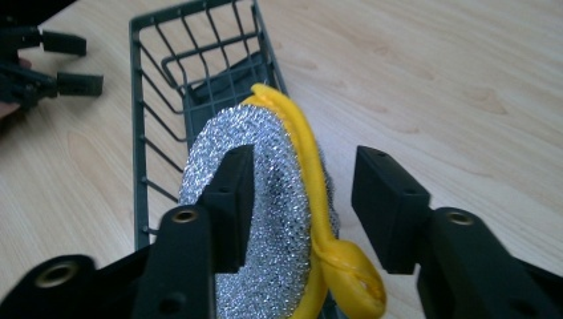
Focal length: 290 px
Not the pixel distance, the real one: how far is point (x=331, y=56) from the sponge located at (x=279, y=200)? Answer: Estimated: 0.238 meters.
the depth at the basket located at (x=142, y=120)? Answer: Maybe 0.171 meters.
